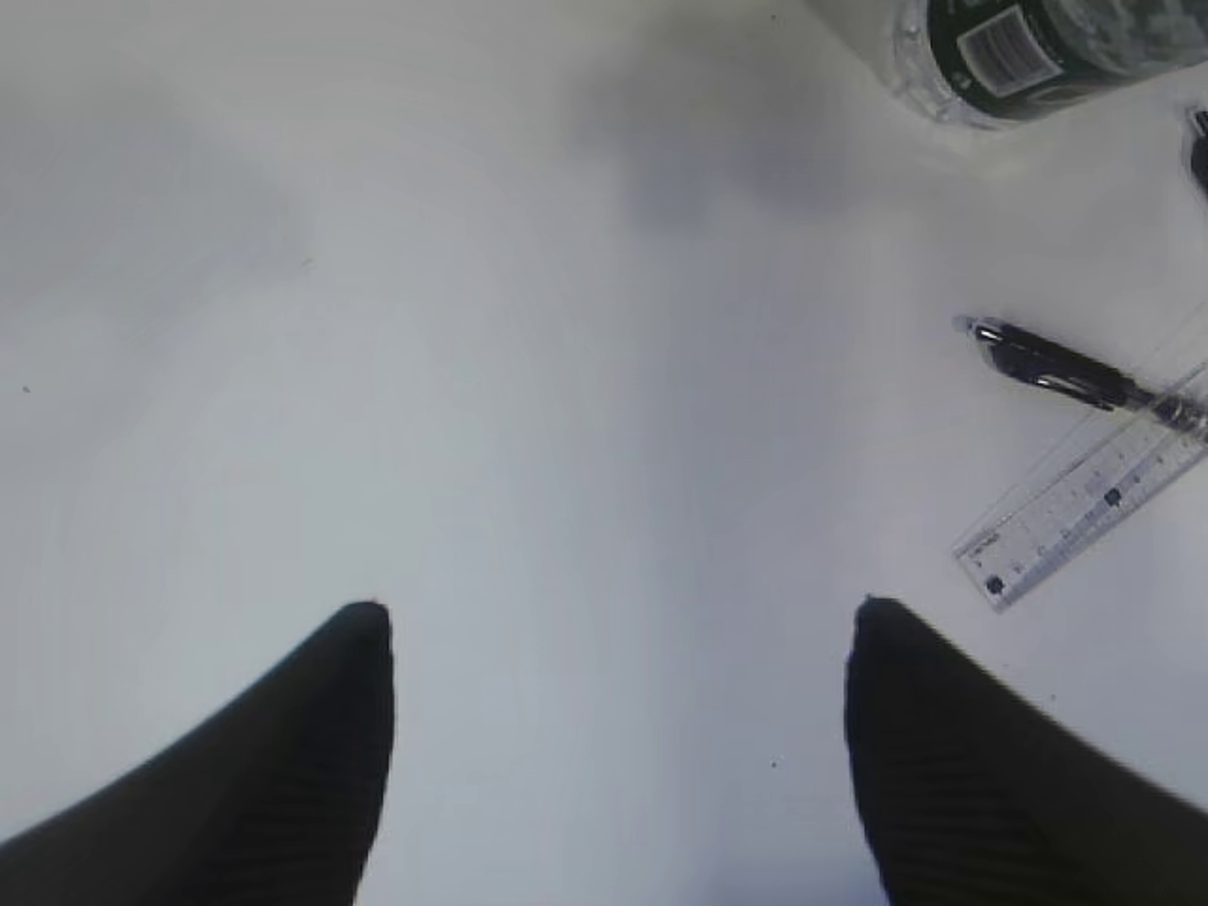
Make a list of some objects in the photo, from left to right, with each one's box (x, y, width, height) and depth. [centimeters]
- plastic bottle: [893, 0, 315, 128]; 26.0 cm
- clear plastic ruler: [955, 362, 253, 250]; 32.7 cm
- black pen: [961, 319, 247, 123]; 31.4 cm

